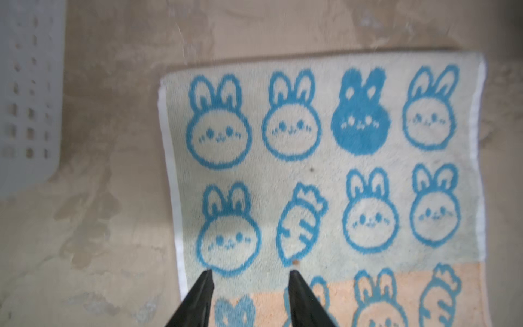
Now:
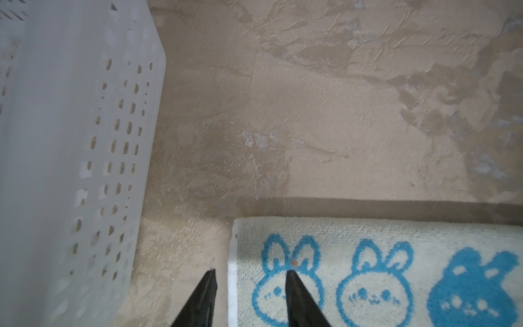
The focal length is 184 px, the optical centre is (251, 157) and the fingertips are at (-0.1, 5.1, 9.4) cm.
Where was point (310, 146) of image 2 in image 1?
[230, 12]
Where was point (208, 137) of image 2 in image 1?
[130, 9]
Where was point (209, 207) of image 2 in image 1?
[139, 77]
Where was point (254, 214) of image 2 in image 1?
[180, 69]
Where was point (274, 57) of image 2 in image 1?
out of view
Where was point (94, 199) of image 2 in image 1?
out of view
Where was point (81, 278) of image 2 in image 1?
out of view
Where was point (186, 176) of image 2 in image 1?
[111, 49]
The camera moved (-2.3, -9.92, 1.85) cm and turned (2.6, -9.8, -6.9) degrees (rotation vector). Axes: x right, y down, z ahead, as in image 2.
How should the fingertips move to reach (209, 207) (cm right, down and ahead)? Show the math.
In image 1: (139, 77)
Lens distortion: small
Corrected for the turn = (139, 77) rotated by (-2.6, 9.8, 6.9) degrees = (189, 83)
Disparity in y = 83 - 207 = -124 px
Pixels from centre = 83 - 157 = -74 px
Depth = (focal length * move down - pixels from centre * move ahead) / disparity = (184 * (-9.92) - (-74) * 1.85) / (-124) = (-1825.28 - (-136.9)) / (-124) = -1688.38 / (-124) = 13.6 cm
Right of the camera: about -3.1 cm
Down from the camera: about 3.4 cm
From the fingertips = (right, down, depth) - fingertips = (-3.1, 3.4, 13.6) - (-0.1, 5.1, 9.4) = (-3.0, -1.7, 4.2) cm
Between the fingers? no
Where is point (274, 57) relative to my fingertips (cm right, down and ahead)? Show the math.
In image 1: out of view, so can't triangulate
Estimated depth: about 14.9 cm
Right of the camera: about 1.9 cm
Down from the camera: about -7.6 cm
From the fingertips = (right, down, depth) - fingertips = (1.9, -7.6, 14.9) - (-0.1, 5.1, 9.4) = (2.0, -12.7, 5.5) cm
Between the fingers? no
